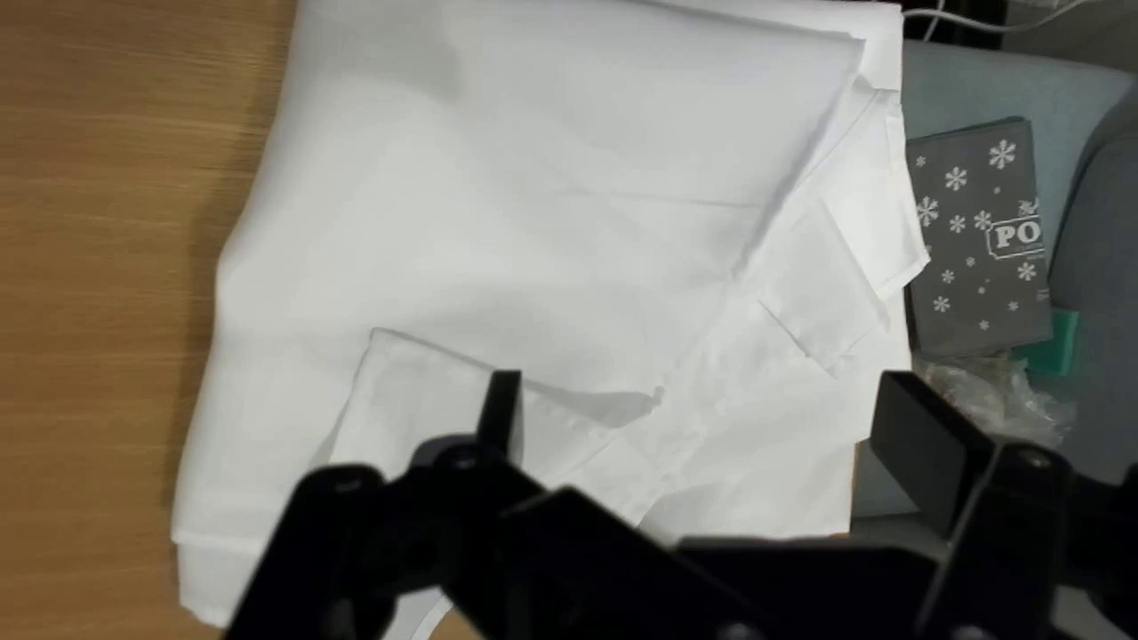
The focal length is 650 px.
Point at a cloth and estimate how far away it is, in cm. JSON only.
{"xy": [498, 223], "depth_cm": 36.4}
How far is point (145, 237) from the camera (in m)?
0.36
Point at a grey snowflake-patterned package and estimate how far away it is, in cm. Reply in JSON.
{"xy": [978, 249], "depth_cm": 81.6}
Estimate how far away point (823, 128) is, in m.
0.38
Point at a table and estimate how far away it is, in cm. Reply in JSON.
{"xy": [99, 312], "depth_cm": 35.8}
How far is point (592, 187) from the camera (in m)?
0.37
